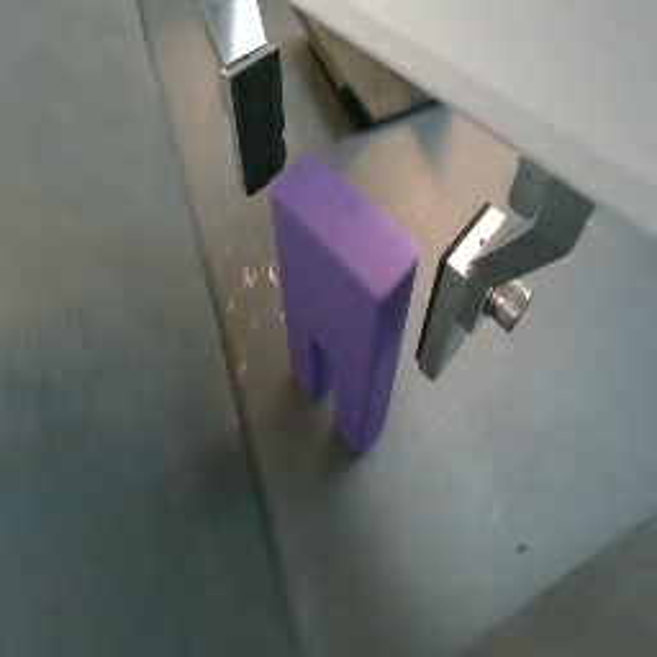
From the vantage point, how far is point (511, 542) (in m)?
0.183

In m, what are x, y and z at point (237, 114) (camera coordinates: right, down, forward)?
(-0.029, -0.055, 0.136)

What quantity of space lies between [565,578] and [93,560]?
18.8cm

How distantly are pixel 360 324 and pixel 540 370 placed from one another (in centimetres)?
14.0

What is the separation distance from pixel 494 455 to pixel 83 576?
179 mm

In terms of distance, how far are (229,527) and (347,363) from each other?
0.234 ft

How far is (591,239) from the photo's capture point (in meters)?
0.260

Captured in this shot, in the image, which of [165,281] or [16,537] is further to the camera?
[165,281]

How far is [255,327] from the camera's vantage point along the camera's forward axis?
9.28 inches

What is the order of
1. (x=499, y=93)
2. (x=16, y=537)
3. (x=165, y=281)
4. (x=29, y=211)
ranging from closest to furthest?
(x=499, y=93) → (x=16, y=537) → (x=29, y=211) → (x=165, y=281)

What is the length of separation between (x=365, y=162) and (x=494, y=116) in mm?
233

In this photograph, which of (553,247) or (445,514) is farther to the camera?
(445,514)

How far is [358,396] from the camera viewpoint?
16.5 centimetres

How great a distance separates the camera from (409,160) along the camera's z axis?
0.967ft

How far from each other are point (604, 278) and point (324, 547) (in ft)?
0.689

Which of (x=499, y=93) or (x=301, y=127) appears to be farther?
(x=301, y=127)

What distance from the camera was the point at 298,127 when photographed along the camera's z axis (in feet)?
1.028

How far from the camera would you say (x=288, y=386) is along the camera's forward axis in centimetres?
22.0

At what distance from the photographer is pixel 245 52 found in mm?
129

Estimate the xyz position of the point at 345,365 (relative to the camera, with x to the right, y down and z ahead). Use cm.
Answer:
(1.0, 1.1, 16.1)

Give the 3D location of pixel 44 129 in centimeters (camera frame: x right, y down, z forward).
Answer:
(-14.4, -7.8, 20.7)

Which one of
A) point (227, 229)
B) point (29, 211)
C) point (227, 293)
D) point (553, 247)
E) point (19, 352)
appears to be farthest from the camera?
point (227, 229)

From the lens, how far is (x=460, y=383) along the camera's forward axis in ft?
0.715
